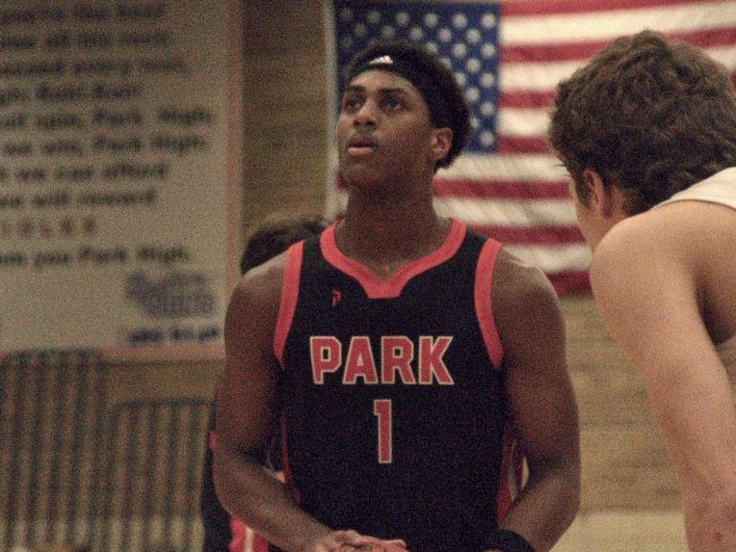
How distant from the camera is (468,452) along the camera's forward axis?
5.94 meters

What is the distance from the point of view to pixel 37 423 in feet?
62.5

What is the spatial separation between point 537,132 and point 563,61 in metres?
0.49

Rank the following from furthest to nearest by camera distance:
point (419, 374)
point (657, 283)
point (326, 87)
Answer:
point (326, 87) > point (419, 374) > point (657, 283)

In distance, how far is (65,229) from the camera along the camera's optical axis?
63.6 feet

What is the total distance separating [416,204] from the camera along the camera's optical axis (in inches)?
247

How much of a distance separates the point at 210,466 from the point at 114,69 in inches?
472

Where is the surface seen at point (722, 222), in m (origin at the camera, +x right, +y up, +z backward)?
(0.50, 0.08, -4.06)

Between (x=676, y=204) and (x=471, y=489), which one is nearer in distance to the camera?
(x=676, y=204)

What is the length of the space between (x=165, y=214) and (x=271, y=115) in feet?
3.21

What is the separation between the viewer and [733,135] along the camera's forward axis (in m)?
4.49

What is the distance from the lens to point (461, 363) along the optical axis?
595 cm

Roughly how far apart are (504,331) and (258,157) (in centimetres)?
1318

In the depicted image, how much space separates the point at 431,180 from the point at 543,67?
12.0m

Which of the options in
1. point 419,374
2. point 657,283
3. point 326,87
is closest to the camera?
point 657,283

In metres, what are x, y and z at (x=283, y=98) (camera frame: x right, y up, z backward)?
(-0.57, 1.19, -19.10)

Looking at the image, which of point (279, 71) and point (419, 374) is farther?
point (279, 71)

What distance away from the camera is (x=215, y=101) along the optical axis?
19.1 metres

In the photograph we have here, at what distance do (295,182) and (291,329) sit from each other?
42.5ft

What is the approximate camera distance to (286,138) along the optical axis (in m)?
19.1

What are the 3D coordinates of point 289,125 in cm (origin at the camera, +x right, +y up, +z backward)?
(-53, 101, -1907)

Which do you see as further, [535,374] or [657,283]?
[535,374]

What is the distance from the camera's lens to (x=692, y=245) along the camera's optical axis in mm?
4027
